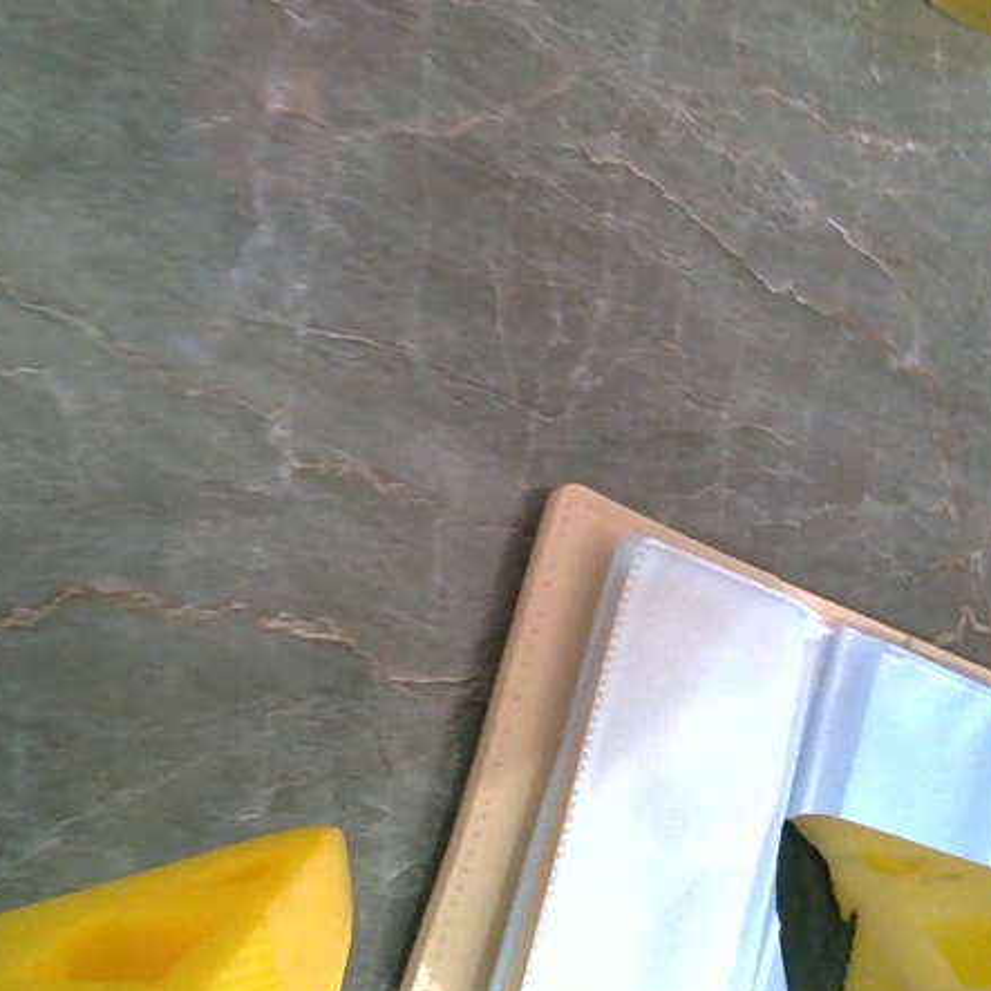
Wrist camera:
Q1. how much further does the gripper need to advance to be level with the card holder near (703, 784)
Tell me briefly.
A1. Something like 6.7 centimeters.

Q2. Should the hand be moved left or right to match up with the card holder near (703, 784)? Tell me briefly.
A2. Right, that's it.

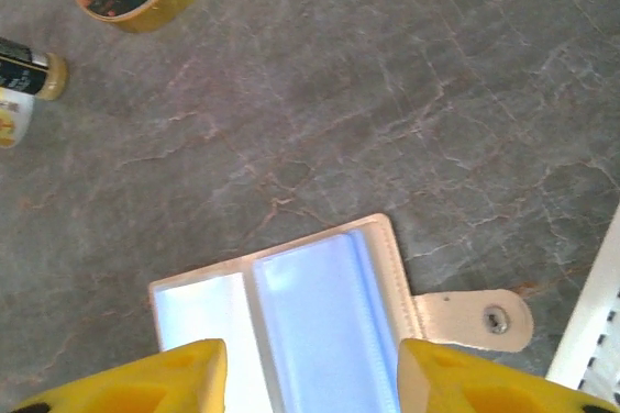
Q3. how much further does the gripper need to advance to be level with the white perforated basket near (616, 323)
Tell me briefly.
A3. Something like 5.4 centimeters.

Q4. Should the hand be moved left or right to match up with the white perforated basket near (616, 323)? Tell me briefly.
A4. Right, that's it.

